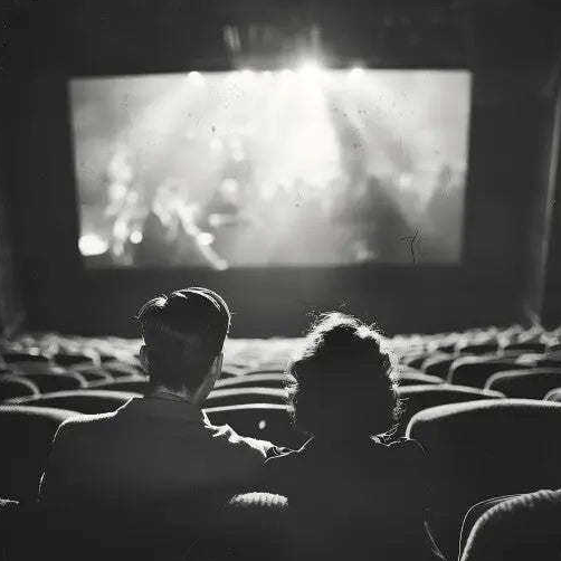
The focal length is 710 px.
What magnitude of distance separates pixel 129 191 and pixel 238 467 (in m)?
2.21

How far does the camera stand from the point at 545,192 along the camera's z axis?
12.7 ft

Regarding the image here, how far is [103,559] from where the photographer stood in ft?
4.32

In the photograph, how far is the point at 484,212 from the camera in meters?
4.17

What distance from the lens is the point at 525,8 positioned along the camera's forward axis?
1624mm

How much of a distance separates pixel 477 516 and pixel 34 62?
1.42m

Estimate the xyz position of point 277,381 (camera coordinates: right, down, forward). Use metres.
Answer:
(-0.01, 0.28, 1.95)

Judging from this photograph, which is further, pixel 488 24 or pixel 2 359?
pixel 488 24

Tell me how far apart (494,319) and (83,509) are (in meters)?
4.20

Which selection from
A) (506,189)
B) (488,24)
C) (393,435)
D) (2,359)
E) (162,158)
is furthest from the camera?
(506,189)

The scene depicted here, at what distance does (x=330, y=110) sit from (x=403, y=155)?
89cm

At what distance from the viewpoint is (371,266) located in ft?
7.25

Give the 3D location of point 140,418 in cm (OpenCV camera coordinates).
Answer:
(-27, 27, 135)

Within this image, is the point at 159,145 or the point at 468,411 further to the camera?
the point at 159,145

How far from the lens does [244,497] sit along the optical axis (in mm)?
1230

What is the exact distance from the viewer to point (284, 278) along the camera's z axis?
276 cm

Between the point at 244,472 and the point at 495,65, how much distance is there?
2.11 m

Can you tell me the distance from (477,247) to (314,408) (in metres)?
2.63

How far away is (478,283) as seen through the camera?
5.03m

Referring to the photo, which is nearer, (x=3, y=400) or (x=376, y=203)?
(x=3, y=400)

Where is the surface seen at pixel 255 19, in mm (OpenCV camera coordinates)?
(-67, -690, 1881)

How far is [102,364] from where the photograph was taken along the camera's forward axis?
2883 mm

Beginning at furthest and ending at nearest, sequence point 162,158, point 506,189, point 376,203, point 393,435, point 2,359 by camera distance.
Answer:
point 506,189
point 376,203
point 162,158
point 2,359
point 393,435
